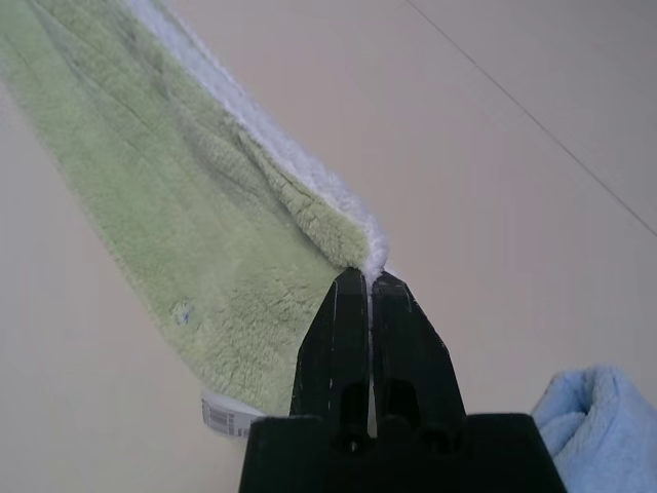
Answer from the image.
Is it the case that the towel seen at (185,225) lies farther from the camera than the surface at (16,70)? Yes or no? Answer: No.
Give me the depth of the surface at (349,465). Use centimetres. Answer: 5.7
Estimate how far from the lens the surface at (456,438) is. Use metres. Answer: 0.064
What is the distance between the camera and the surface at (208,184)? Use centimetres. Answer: 18.9
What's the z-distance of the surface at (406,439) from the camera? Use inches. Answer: 2.4
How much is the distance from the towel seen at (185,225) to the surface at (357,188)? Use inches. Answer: 4.1
